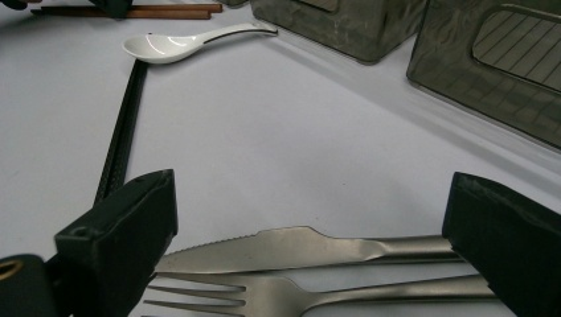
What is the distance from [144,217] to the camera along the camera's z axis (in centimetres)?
7.0

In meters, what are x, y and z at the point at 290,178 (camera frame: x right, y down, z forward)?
(0.006, 0.012, 0.164)

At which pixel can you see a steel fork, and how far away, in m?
(278, 293), 0.125 m

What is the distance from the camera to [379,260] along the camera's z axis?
12.9cm

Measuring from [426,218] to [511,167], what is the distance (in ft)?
0.195

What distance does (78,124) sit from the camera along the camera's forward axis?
219mm

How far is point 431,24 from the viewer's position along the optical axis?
0.549 ft

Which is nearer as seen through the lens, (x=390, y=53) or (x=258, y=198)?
(x=258, y=198)

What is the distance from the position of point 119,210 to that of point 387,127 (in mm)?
158

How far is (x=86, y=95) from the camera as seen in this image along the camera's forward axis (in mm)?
243

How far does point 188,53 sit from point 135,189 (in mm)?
208

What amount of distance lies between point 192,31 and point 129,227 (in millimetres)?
279

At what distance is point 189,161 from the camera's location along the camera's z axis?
0.594ft

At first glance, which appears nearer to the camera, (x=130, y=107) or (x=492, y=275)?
(x=492, y=275)

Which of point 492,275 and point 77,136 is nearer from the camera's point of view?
point 492,275

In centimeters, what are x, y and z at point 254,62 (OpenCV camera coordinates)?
(-2.2, -8.1, 24.2)

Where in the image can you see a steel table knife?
(311,248)

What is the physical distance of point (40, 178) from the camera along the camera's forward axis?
0.188 metres

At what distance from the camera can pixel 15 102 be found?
25.0 centimetres
